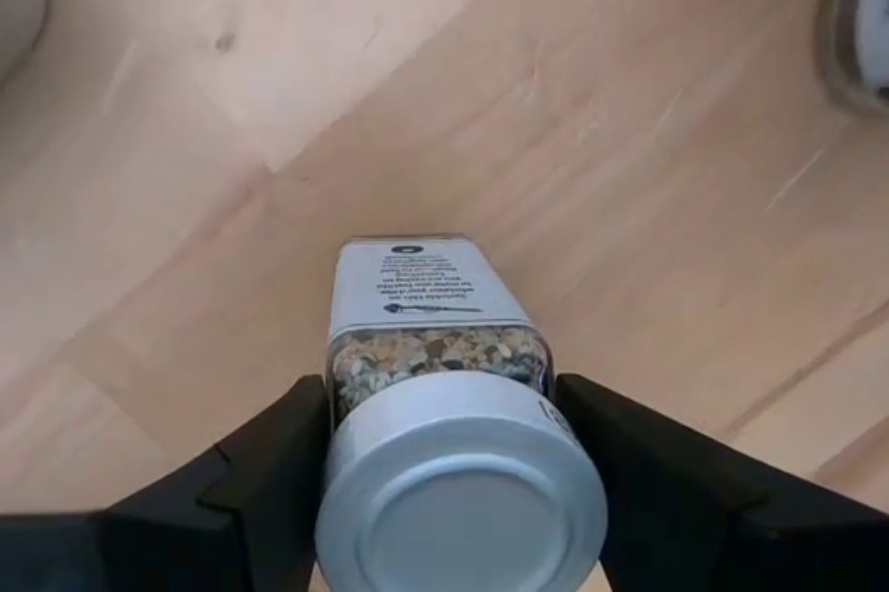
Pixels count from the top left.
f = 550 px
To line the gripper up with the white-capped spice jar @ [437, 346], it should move 0.1 inches to the left and 0.7 inches up.
